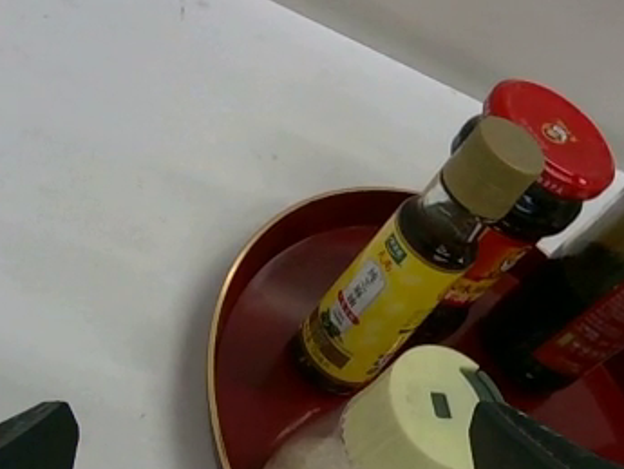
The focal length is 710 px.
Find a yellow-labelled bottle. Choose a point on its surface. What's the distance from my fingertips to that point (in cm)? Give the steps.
Where the fingertips would meet: pixel (269, 418), depth ≈ 14.9 cm
Yellow-labelled bottle: pixel (420, 252), depth ≈ 27.3 cm
Ahead = object depth − fingertip depth = 27.3 − 14.9 = 12.4 cm
Right of the fingertips ≈ 5.4 cm
Down from the fingertips ≈ -5.0 cm
Distance = √(ahead² + right² + down²) = √(12.4² + 5.4² + (-5.0)²) = 14.4 cm
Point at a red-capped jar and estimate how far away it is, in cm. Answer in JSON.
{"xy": [581, 165], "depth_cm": 29.7}
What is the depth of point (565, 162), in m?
0.293
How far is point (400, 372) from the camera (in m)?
0.229
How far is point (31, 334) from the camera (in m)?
0.305
